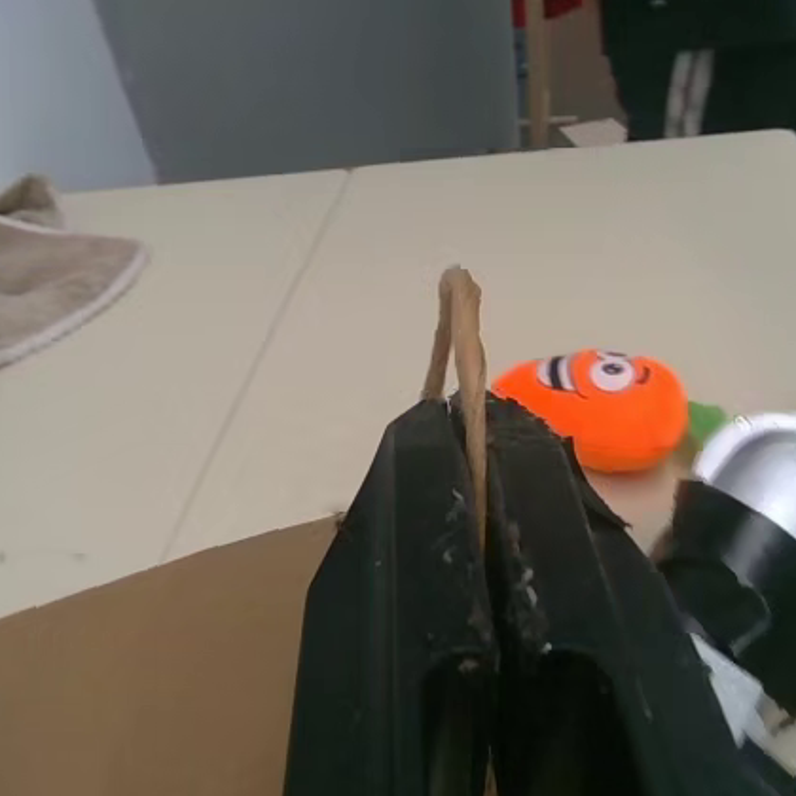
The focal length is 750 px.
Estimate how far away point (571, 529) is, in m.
0.065
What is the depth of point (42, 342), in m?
0.528
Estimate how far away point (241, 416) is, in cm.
43.1
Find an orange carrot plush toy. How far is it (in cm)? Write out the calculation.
Position in the image: (616, 402)
Opposite edges: (553, 357), (669, 452)
Apparent size = √((669 − 553)² + (452 − 357)²) = 150 px
True size ≈ 6.7 cm
Depth = focal length × true size / apparent size = 750 × 6.7 / 150 = 33.5 cm
